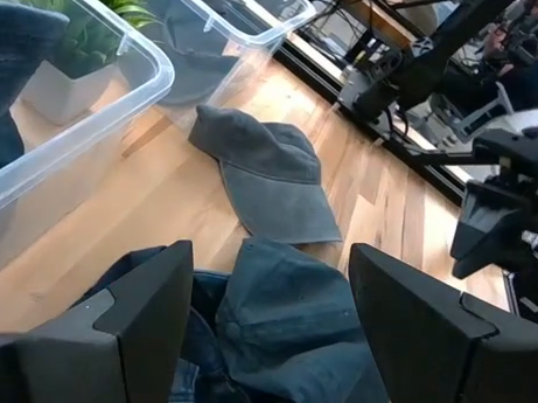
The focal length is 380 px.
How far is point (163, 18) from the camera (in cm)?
38.1
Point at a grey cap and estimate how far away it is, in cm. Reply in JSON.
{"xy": [270, 174], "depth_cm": 44.0}
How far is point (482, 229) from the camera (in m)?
0.362
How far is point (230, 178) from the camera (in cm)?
44.8
